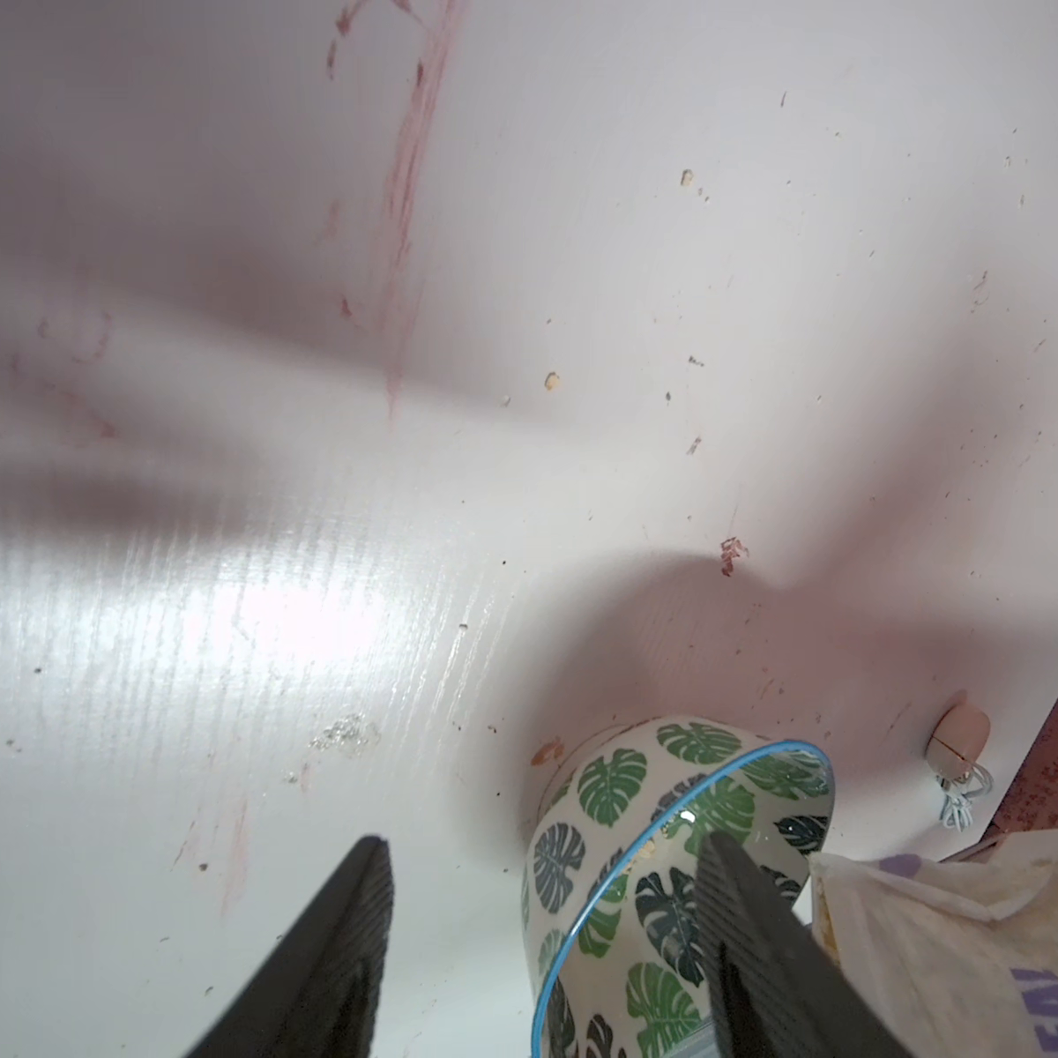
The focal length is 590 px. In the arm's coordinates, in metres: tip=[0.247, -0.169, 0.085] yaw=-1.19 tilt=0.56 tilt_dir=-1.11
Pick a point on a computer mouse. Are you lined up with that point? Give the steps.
Computer mouse: pixel (959, 732)
Going straight down, the gripper lands at: (390, 629)
Error right in the picture ≈ 0.363 m
Error up in the picture ≈ -0.197 m
Picture right, in the arm's axes = (cos(yaw), sin(yaw)) = (cos(-1.19), sin(-1.19)) = (0.372, -0.928)
Picture up, in the arm's axes = (-sin(yaw), cos(yaw)) = (0.928, 0.372)
Move = error right * picture right + error up * picture up = 0.363 * (0.372, -0.928) + (-0.197) * (0.928, 0.372) = (-0.048, -0.410) m
Goal = tip + move = (0.247, -0.169) + (-0.048, -0.410) = (0.199, -0.579) m
Length of the move = sqrt((-0.048)^2 + (-0.410)^2) = 0.413 m
Lined up (within 0.02 m)? 0.413 >= 0.02, so no
